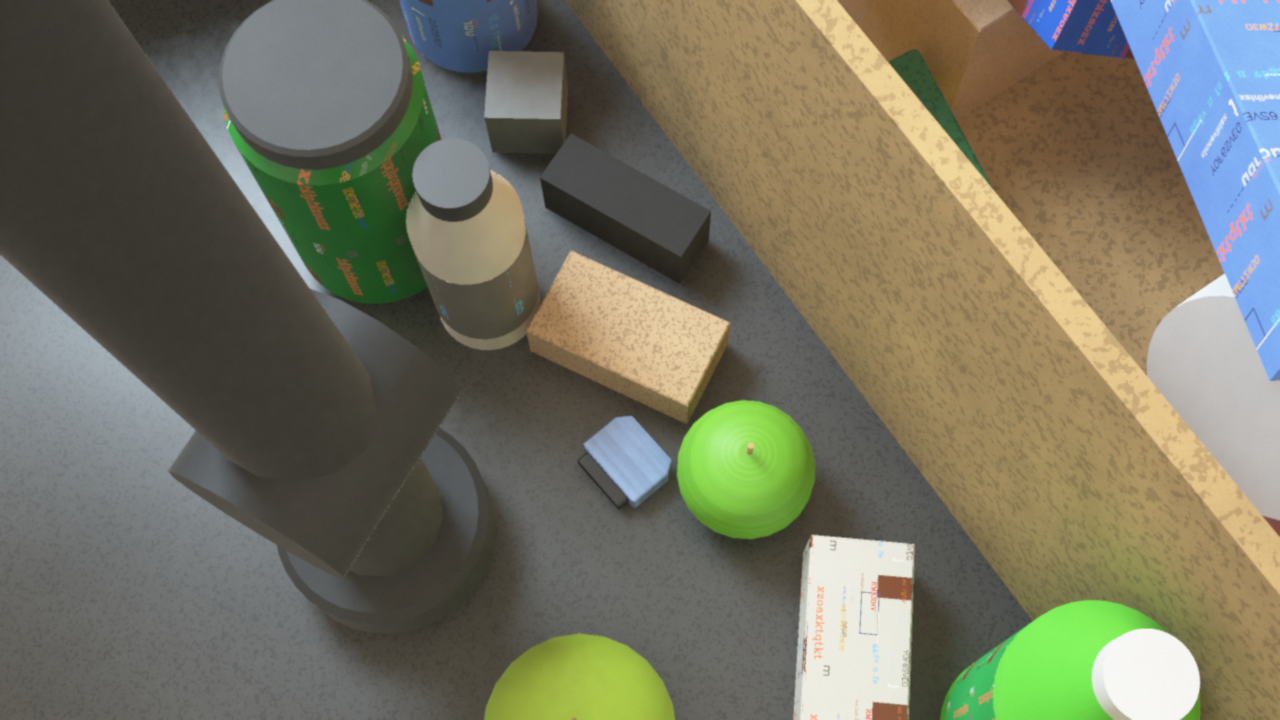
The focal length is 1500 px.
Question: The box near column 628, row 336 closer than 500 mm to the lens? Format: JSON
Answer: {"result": false}

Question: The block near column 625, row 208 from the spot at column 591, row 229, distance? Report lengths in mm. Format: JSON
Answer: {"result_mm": 32}

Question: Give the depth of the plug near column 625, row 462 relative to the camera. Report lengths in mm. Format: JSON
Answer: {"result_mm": 675}

